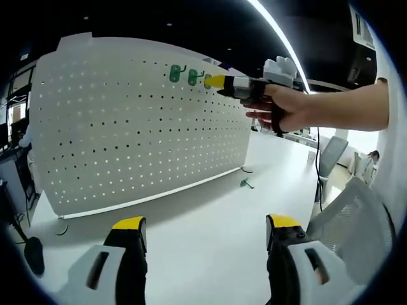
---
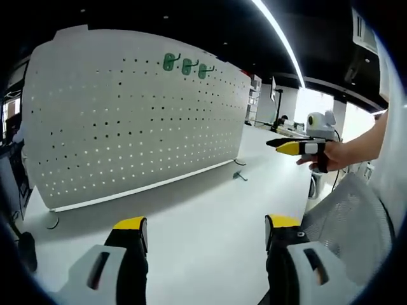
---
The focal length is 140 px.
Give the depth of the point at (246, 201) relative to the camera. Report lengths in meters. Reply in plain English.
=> The depth of the point at (246, 201) is 0.336 metres.
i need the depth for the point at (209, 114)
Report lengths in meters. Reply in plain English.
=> The range from the camera to the point at (209, 114) is 0.390 metres.
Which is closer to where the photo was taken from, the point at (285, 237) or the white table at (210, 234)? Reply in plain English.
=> In the depth comparison of the point at (285, 237) and the white table at (210, 234), the closer one is the point at (285, 237).
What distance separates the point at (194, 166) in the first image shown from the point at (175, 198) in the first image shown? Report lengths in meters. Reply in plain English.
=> The distance from the point at (194, 166) in the first image shown to the point at (175, 198) in the first image shown is 0.108 metres.
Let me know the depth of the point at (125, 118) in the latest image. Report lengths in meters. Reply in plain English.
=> The point at (125, 118) in the latest image has a depth from the camera of 0.231 metres.
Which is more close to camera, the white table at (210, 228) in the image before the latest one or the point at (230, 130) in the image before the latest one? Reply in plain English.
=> Between the white table at (210, 228) in the image before the latest one and the point at (230, 130) in the image before the latest one, the lens is nearest to the white table at (210, 228) in the image before the latest one.
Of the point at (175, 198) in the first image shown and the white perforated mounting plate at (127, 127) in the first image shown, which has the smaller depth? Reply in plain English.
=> Checking the point at (175, 198) in the first image shown against the white perforated mounting plate at (127, 127) in the first image shown, the one with less depth is the white perforated mounting plate at (127, 127) in the first image shown.
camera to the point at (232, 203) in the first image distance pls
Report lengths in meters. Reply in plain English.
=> The camera's distance to the point at (232, 203) in the first image comes out to 0.356 metres.
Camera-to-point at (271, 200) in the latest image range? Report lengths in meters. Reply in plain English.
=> The estimated depth of the point at (271, 200) in the latest image from the camera is 0.348 metres.
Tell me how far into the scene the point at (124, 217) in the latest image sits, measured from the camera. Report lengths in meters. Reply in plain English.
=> The z-distance from the camera to the point at (124, 217) in the latest image is 0.225 metres.
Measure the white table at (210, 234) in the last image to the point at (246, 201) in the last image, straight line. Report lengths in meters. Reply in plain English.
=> A straight line from the white table at (210, 234) in the last image to the point at (246, 201) in the last image would be 0.150 metres long.
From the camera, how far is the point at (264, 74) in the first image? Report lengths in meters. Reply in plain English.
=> The estimated depth of the point at (264, 74) in the first image from the camera is 0.217 metres.
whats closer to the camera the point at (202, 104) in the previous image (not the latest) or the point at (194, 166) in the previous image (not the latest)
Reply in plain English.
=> Of the point at (202, 104) in the previous image (not the latest) and the point at (194, 166) in the previous image (not the latest), the one in front from the camera's view is the point at (202, 104) in the previous image (not the latest).
